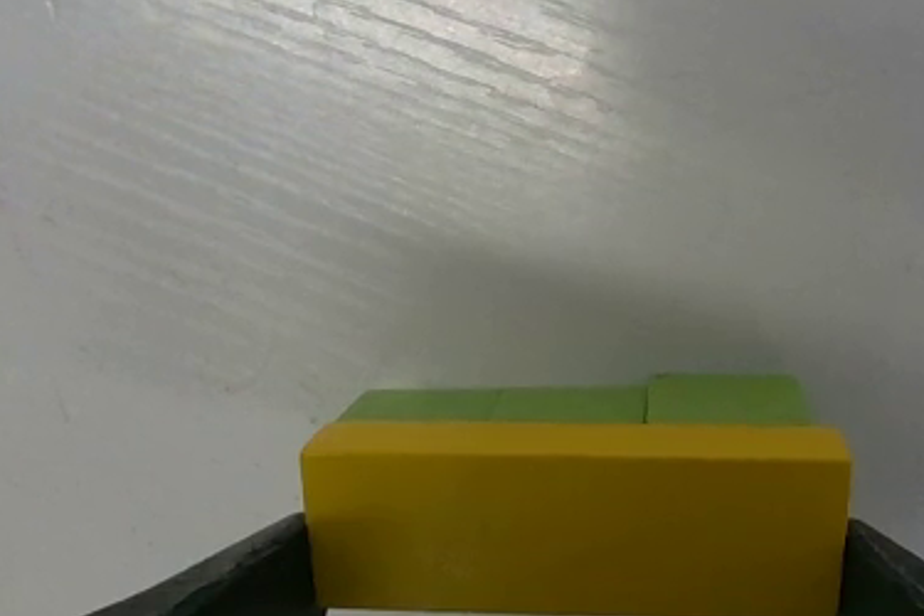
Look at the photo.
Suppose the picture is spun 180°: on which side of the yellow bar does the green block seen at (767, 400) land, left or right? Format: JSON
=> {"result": "left"}
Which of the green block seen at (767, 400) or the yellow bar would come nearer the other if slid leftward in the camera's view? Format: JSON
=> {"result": "the green block"}
